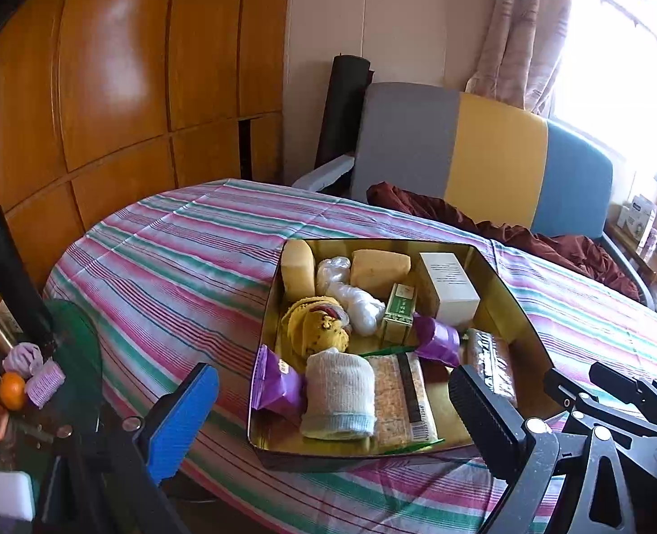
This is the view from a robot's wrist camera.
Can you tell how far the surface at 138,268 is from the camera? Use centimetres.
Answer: 39.1cm
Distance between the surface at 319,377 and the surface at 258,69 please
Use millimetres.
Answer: 1342mm
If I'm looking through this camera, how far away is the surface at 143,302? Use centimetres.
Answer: 32.4cm
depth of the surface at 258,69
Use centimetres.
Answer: 102.0cm
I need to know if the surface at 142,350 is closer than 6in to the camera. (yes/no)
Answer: no
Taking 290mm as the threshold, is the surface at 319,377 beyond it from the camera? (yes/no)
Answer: no
